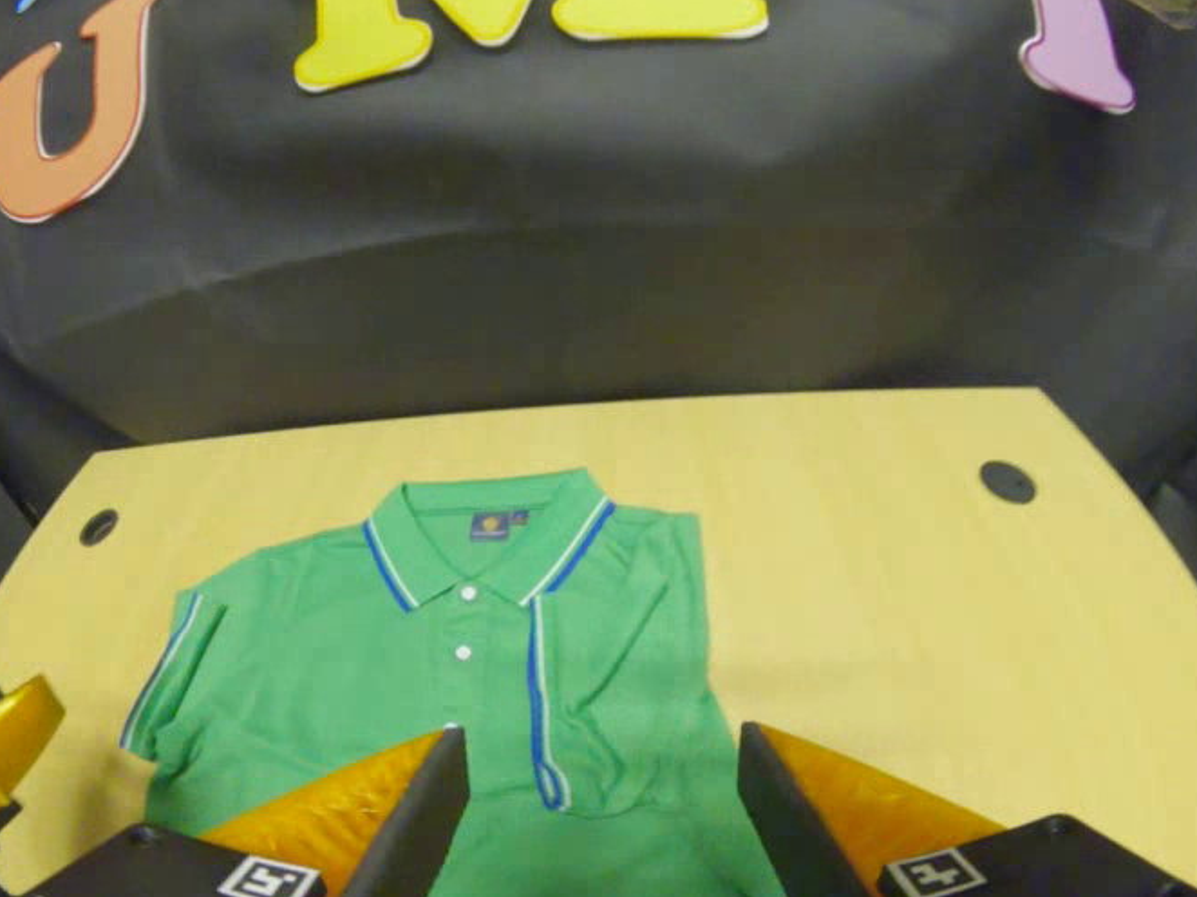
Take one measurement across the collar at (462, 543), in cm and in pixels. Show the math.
True size ≈ 15.8 cm
Edges: (373, 551), (594, 532)
Apparent size = √((594 - 373)² + (551 - 532)²) = 222 px
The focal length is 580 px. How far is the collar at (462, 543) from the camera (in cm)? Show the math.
Depth = focal length × true size / apparent size = 580 × 15.8 / 222 = 41.3 cm
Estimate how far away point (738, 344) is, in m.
0.48
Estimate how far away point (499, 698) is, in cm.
29.8
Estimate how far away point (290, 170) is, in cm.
34.2
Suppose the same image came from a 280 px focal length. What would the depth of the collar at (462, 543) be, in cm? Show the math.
Depth = focal length × true size / apparent size = 280 × 15.8 / 222 = 19.9 cm
